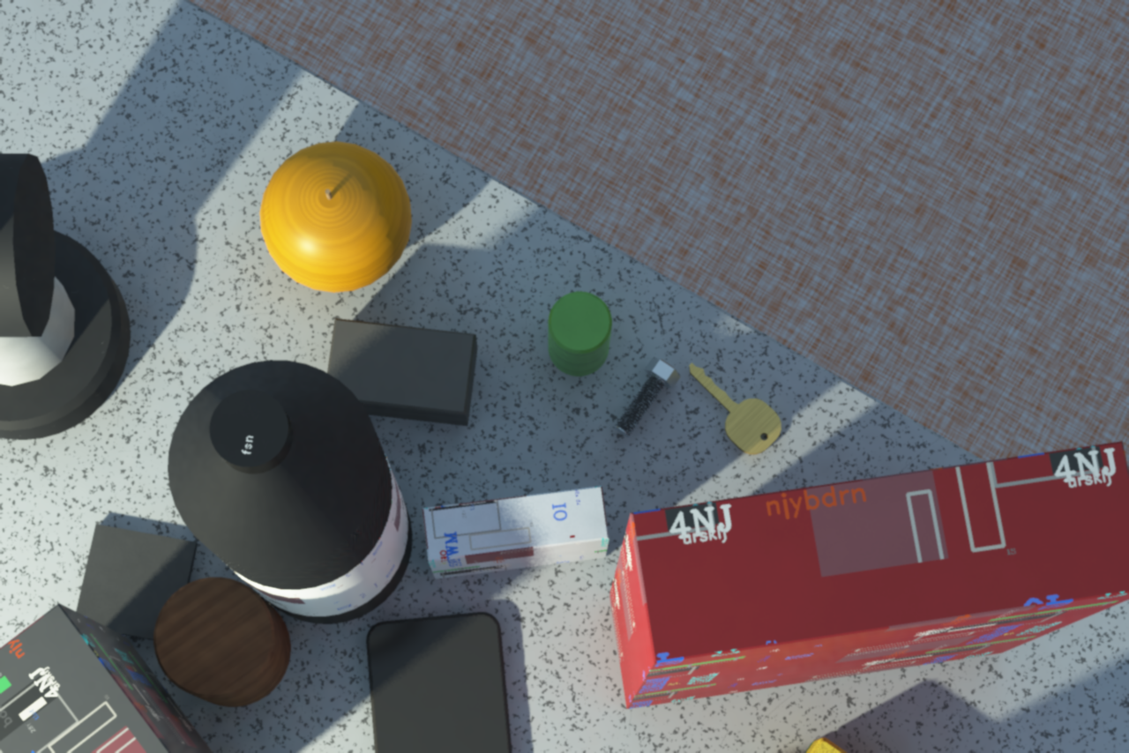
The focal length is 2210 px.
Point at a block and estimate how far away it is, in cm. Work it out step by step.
Location: (406, 369)
Opposite edges: (328, 363), (472, 380)
Span in the image = √((472 - 328)² + (380 - 363)²) = 145 px
Actual span ≈ 7.4 cm
Depth = focal length × actual span / span in the image = 2210 × 7.4 / 145 = 112.8 cm
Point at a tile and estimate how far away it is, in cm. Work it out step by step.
Location: (132, 578)
Opposite edges: (124, 634), (146, 534)
Span in the image = √((146 - 124)² + (634 - 534)²) = 102 px
Actual span ≈ 5.3 cm
Depth = focal length × actual span / span in the image = 2210 × 5.3 / 102 = 114.8 cm
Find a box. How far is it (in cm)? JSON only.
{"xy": [868, 573], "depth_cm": 85.1}
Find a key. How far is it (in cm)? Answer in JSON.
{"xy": [743, 417], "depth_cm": 115.5}
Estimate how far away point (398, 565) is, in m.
1.096
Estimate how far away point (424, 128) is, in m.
2.012
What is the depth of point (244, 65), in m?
1.197
